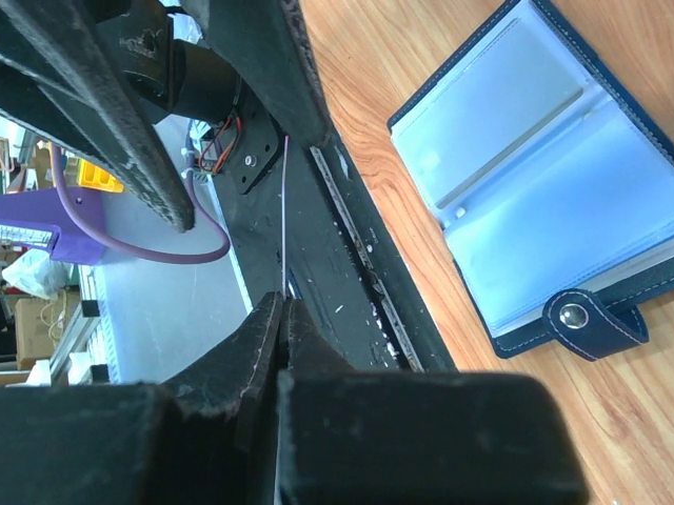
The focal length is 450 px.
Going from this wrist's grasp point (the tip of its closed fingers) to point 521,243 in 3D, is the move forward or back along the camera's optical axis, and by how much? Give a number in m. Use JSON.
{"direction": "forward", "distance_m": 0.066}

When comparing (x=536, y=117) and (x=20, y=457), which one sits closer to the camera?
(x=20, y=457)

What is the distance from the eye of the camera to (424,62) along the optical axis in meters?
0.274

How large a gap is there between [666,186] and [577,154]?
0.036m

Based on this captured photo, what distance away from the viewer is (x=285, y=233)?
0.361 meters

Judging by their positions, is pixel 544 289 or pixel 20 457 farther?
pixel 544 289

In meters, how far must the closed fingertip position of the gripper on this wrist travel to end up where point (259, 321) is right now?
0.031

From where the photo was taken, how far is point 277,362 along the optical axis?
0.302 ft

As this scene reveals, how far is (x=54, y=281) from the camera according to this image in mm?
2590

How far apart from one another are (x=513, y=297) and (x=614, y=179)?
6.4 cm

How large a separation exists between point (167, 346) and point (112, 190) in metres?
0.289

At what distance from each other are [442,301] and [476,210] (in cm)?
5.7

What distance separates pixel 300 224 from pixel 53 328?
11.837 feet

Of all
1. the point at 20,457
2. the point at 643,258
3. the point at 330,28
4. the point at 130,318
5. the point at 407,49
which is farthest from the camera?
the point at 130,318

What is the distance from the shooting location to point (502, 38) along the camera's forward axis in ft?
0.746

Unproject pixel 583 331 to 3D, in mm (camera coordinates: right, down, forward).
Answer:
(93, 30, 178)

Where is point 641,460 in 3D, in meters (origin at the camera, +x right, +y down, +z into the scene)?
(0.123, 0.085, 0.193)

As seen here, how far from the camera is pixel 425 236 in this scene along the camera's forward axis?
270 millimetres

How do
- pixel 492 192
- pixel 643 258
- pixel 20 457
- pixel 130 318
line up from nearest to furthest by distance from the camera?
pixel 20 457, pixel 643 258, pixel 492 192, pixel 130 318

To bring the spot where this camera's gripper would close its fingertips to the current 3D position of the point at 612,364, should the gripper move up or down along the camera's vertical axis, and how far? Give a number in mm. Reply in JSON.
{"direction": "down", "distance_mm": 31}

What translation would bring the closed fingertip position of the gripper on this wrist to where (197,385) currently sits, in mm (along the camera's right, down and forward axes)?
(-6, 5, -74)

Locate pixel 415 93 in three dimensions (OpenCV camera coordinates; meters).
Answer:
(0.046, -0.095, 0.273)

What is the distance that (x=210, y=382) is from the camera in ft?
0.252

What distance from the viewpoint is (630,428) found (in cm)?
19.6

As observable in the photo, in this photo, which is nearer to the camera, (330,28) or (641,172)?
(641,172)

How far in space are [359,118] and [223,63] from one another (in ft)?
0.500

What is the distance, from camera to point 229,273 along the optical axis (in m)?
0.420
